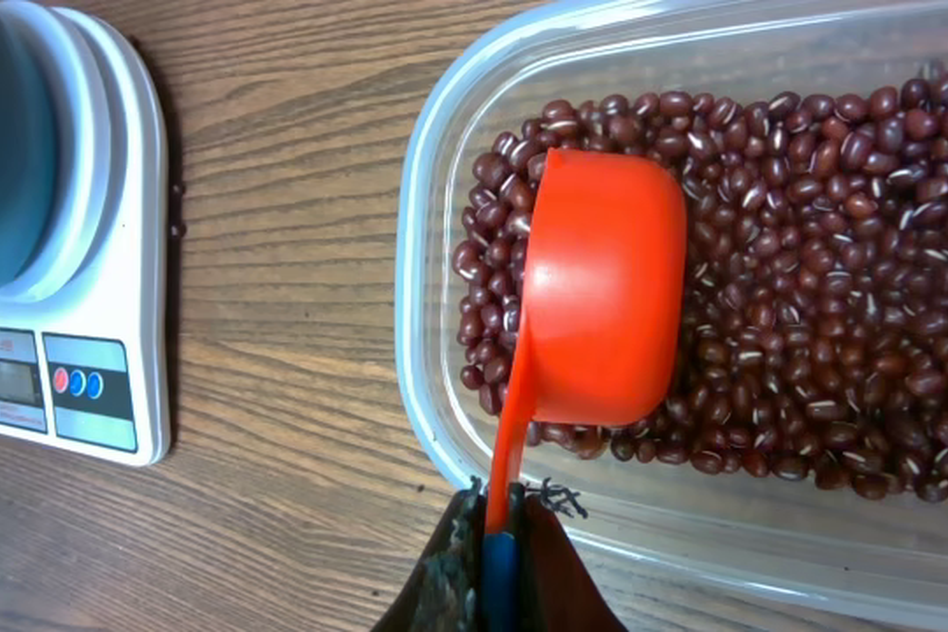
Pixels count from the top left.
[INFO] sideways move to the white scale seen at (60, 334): left by 227 mm
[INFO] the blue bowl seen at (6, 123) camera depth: 220 mm
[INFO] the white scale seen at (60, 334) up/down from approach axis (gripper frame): down by 55 mm
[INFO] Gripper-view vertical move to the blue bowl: up
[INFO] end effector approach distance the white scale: 177 mm
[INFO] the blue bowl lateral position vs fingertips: left by 199 mm
